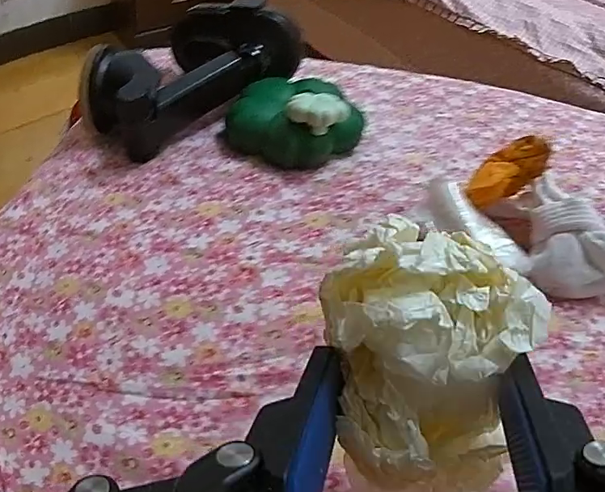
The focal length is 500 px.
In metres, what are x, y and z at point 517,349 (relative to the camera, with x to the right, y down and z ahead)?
(0.045, 0.023, 0.098)

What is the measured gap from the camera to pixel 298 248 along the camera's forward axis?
260 millimetres

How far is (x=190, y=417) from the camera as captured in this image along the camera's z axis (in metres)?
0.191

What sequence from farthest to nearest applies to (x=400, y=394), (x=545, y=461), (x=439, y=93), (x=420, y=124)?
(x=439, y=93)
(x=420, y=124)
(x=400, y=394)
(x=545, y=461)

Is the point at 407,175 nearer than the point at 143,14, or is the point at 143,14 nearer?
the point at 407,175

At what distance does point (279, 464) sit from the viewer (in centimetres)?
7.6

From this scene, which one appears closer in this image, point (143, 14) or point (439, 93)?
point (439, 93)

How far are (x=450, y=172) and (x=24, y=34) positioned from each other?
196.1cm

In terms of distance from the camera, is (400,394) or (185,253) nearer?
(400,394)

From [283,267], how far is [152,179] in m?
0.108

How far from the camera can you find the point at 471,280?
10.5 cm

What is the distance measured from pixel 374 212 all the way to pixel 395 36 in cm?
97.7

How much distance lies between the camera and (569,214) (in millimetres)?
236

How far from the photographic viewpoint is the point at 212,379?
0.668ft

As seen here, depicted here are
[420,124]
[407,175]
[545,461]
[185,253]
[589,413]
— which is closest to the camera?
[545,461]

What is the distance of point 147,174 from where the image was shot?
0.983ft

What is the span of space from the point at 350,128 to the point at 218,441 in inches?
8.38

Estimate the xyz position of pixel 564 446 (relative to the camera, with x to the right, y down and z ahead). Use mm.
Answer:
(43, 35, 71)

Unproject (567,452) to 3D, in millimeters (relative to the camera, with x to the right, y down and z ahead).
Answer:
(42, 36, 70)

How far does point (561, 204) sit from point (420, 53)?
942 millimetres

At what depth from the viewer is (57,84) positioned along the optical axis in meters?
1.522

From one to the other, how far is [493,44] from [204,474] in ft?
3.335

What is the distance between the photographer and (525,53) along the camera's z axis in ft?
2.794
